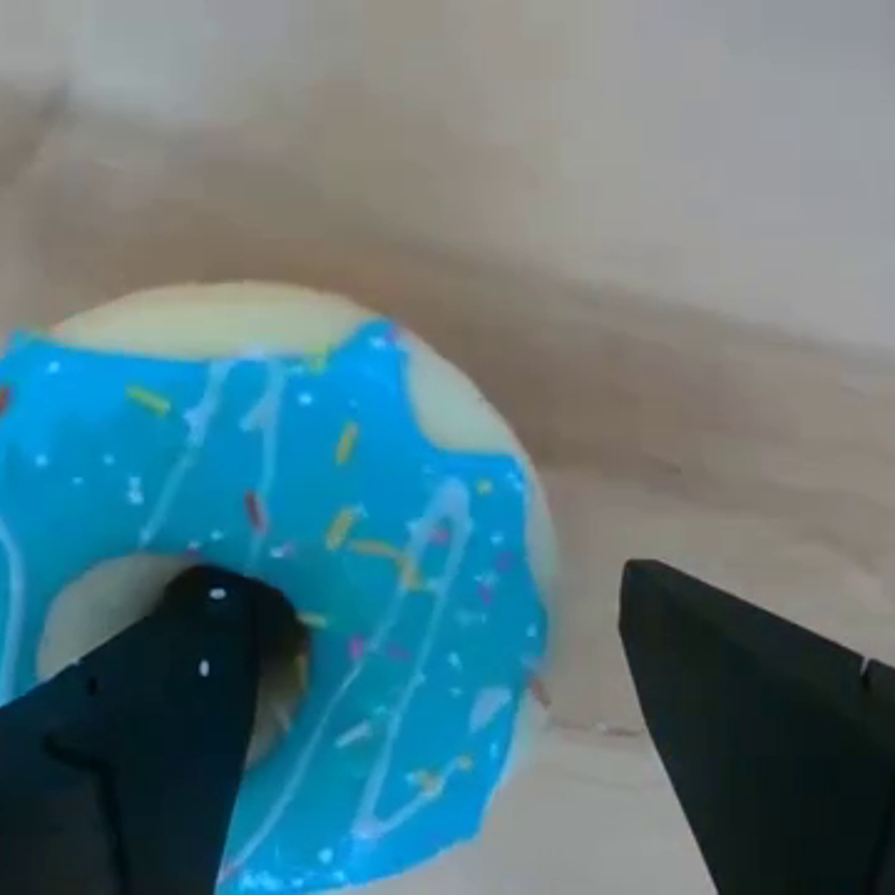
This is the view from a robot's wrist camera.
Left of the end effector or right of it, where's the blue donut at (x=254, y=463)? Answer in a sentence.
With the gripper as reference, the blue donut at (x=254, y=463) sits to the left.
